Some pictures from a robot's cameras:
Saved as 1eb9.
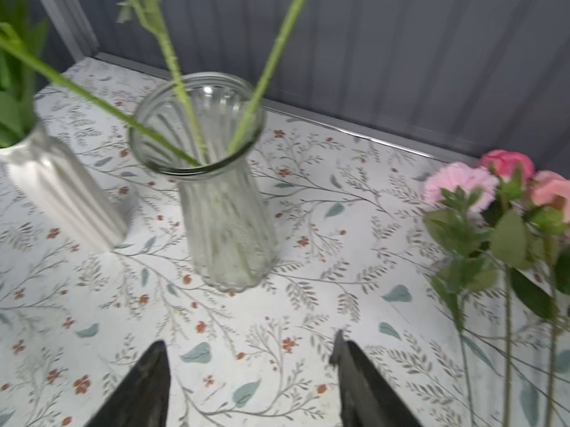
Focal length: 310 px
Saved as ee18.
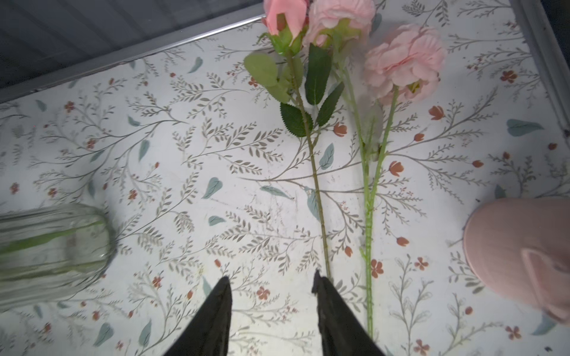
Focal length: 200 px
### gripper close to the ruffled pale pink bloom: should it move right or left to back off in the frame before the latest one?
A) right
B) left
B)

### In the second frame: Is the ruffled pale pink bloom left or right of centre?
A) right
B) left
A)

